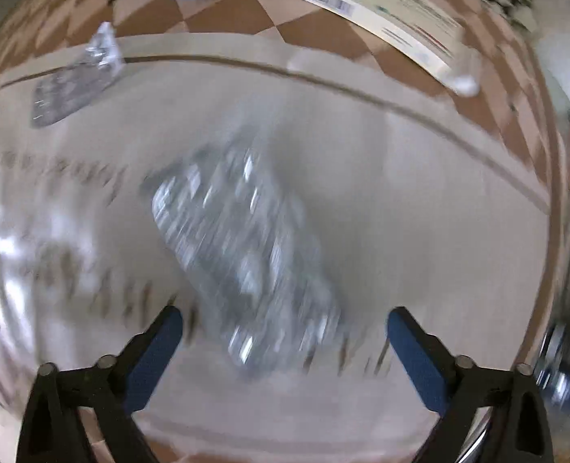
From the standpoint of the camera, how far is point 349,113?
4.70 inches

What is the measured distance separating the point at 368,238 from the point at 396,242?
0.016 metres

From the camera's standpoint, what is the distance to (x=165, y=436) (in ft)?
0.363

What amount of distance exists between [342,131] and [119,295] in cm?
14.1

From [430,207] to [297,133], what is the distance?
82mm

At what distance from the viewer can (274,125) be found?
11.4cm

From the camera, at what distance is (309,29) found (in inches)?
4.33

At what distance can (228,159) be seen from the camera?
0.112m

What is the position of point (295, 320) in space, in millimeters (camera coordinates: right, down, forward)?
(5, 43, 115)

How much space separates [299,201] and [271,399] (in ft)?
0.355

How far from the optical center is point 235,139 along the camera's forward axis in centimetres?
11.2

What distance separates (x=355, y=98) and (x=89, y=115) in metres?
0.154

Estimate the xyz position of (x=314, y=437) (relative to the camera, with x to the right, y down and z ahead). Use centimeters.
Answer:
(2.0, 13.4, 12.1)

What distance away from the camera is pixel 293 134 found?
11.6 centimetres

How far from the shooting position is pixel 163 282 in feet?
0.354

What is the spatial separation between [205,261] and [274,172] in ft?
0.169

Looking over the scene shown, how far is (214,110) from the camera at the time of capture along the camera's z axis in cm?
11.0

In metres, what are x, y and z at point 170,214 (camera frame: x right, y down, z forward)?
(-0.054, -0.008, 0.109)
